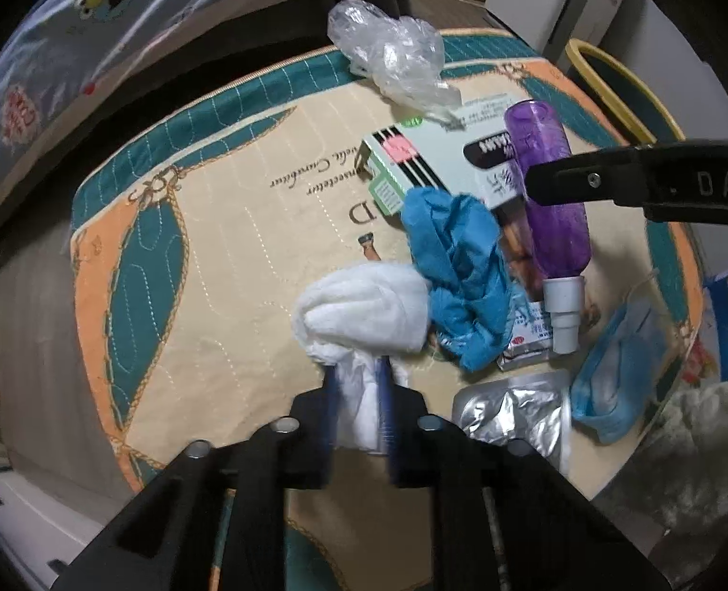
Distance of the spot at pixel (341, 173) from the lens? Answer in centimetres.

Around 15.8 centimeters.

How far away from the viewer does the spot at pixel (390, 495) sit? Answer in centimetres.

Around 11.5 centimeters.

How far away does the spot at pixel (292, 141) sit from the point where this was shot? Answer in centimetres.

Around 16.4 centimeters.

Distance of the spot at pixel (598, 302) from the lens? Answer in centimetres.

Around 14.1 centimeters.

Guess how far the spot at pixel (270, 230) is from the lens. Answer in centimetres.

Around 14.8 centimeters.

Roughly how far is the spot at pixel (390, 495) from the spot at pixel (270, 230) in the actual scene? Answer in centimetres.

Around 14.8 centimeters.

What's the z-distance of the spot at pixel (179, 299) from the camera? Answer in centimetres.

Around 13.6 centimeters.

